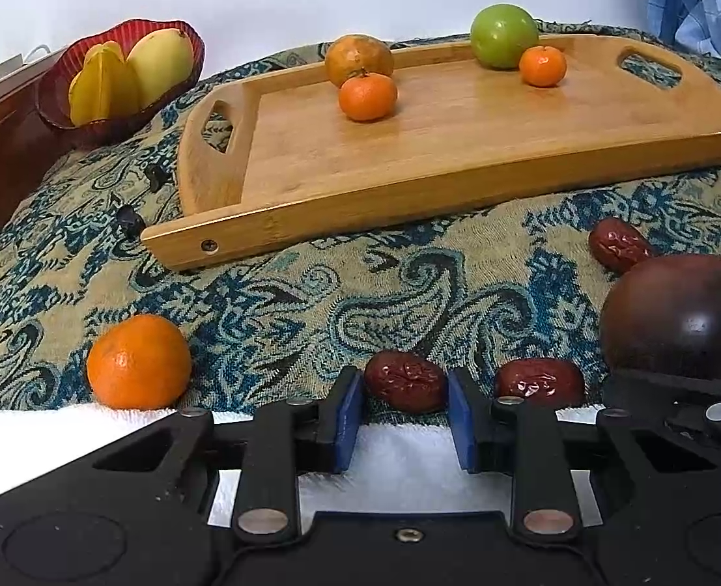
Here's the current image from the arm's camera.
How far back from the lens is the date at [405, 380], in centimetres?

Approximately 15.7 cm.

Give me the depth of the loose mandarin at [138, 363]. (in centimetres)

About 16.0 cm from the camera.

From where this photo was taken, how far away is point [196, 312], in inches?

That's 8.4 in.

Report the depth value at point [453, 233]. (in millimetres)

Around 224 mm.

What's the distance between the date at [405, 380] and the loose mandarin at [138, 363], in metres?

~0.094 m

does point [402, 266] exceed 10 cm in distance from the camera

Yes.

